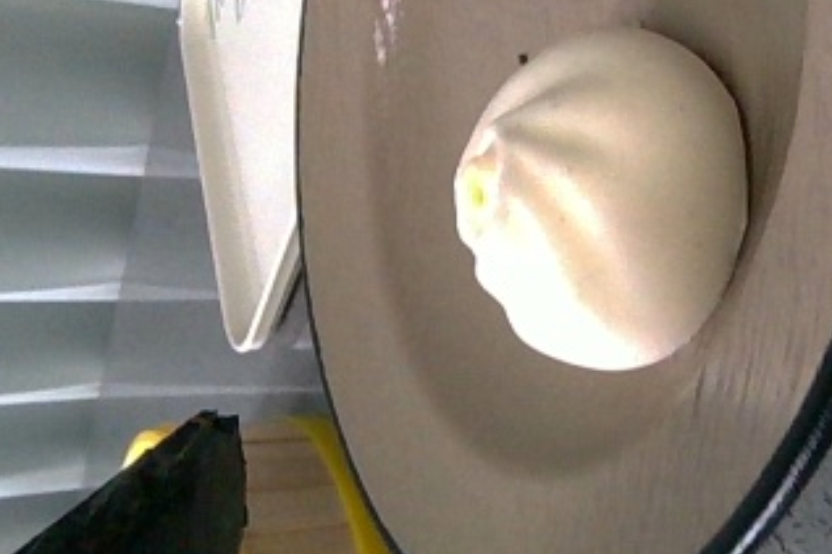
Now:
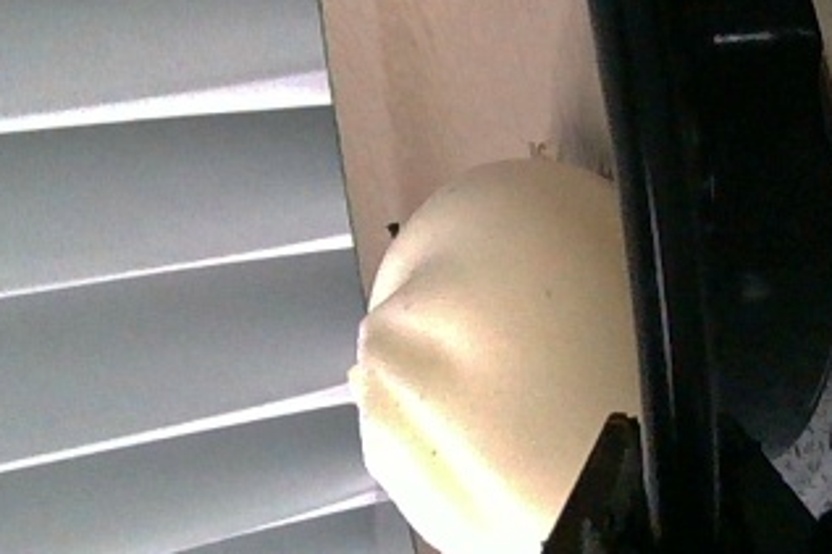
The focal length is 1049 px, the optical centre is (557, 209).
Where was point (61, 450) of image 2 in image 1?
out of view
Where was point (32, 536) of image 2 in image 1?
out of view
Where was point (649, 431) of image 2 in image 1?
on the gripper
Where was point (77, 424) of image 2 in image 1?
out of view
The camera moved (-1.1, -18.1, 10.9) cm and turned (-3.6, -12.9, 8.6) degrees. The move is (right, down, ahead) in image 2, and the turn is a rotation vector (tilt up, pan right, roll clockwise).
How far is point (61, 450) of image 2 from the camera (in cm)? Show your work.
In image 1: out of view, so can't triangulate
Depth ≈ 65.4 cm
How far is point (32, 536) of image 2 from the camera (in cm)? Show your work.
In image 1: out of view, so can't triangulate
Depth ≈ 73.2 cm
